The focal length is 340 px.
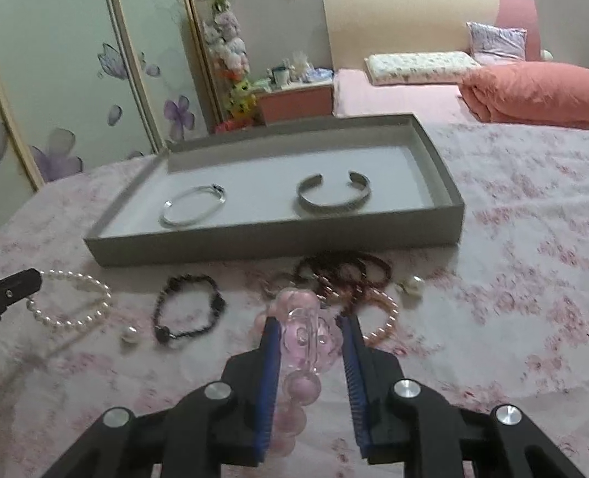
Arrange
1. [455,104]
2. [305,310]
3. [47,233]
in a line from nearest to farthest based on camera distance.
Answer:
[305,310] < [47,233] < [455,104]

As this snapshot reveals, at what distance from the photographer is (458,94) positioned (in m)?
1.42

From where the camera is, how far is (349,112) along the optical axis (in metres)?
1.40

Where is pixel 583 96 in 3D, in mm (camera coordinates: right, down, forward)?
(1037, -530, 805)

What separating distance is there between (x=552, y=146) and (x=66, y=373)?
0.56m

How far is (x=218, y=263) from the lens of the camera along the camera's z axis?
26.5 centimetres

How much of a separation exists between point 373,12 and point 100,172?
1.98 meters

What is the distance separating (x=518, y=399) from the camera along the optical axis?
0.431 feet

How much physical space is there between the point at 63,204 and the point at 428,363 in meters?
0.56

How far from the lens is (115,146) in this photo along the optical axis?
132.7 cm

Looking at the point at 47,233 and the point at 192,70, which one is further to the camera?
the point at 192,70

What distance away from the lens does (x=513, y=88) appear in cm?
90.8

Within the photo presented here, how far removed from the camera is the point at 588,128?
85.6 centimetres

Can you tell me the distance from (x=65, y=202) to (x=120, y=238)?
315 mm

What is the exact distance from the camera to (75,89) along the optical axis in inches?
41.21

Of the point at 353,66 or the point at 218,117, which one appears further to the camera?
the point at 218,117

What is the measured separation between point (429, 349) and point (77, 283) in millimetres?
312

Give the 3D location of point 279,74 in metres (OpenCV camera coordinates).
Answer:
(-0.107, -1.038, 1.964)

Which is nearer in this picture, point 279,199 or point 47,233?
point 279,199

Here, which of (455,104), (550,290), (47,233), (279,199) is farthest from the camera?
(455,104)

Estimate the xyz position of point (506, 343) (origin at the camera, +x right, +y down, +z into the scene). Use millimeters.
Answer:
(120, 60, 159)

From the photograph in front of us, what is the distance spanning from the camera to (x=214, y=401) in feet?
0.23

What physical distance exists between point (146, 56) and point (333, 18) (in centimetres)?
116.8
